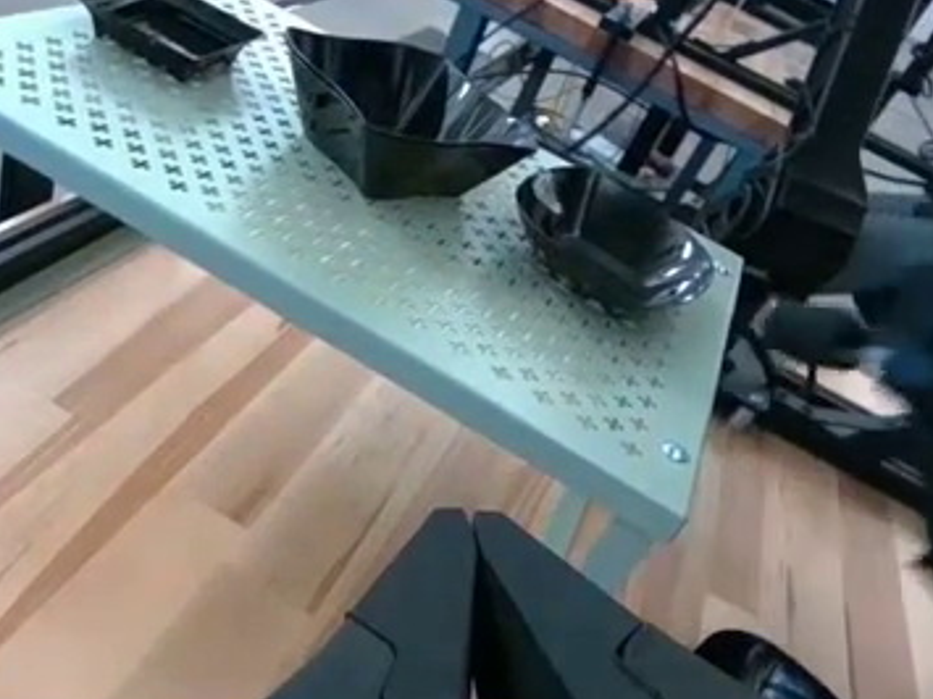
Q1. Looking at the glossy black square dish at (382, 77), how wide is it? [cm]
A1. 10 cm

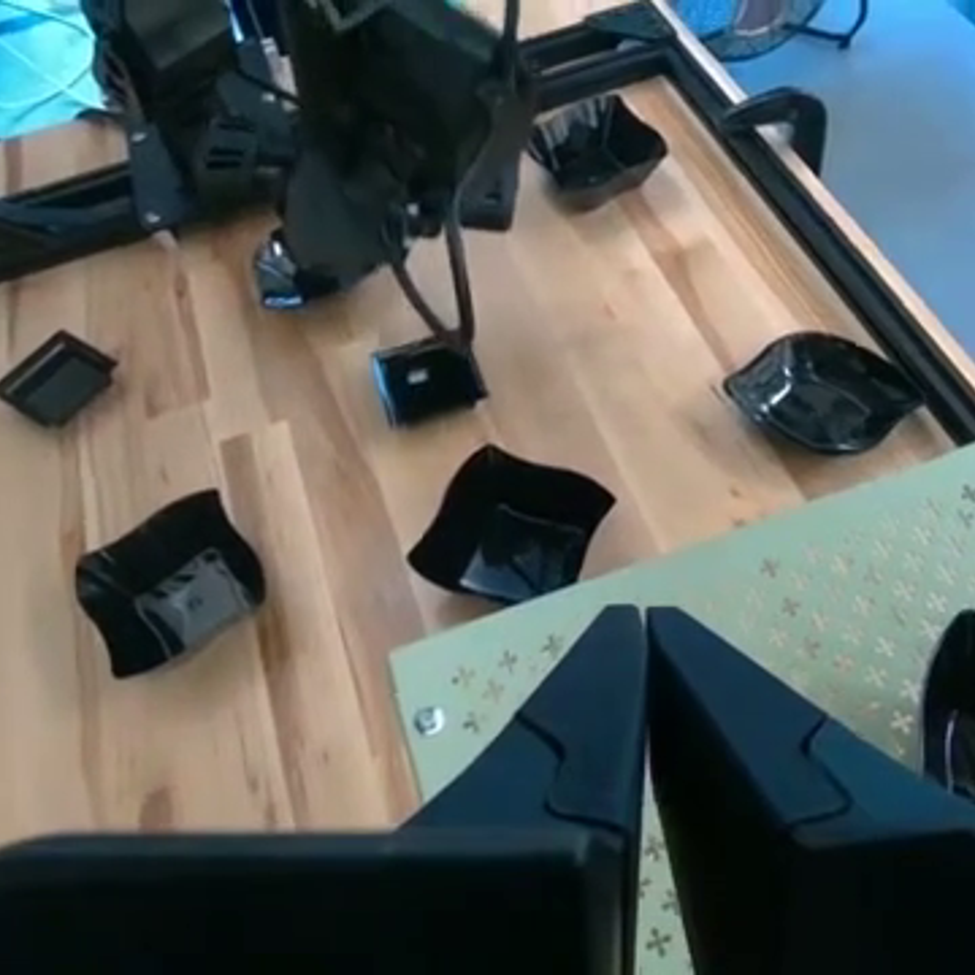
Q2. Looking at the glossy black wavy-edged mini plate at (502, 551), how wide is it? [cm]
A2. 8 cm

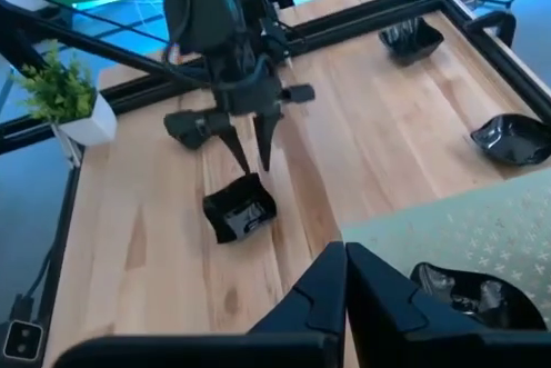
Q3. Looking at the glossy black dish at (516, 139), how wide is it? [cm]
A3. 9 cm

